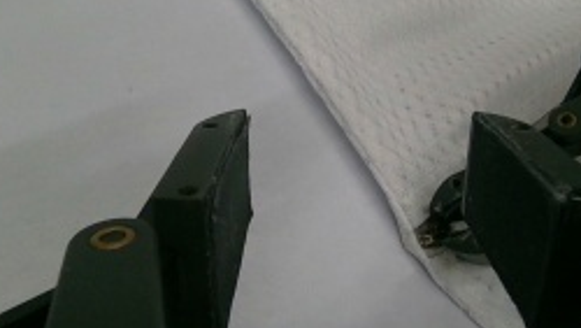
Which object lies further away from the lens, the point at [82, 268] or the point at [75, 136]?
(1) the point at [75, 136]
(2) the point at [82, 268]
1
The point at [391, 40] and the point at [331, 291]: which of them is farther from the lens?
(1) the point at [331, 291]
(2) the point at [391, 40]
2
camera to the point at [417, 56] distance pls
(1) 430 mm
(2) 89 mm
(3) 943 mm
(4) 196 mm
4
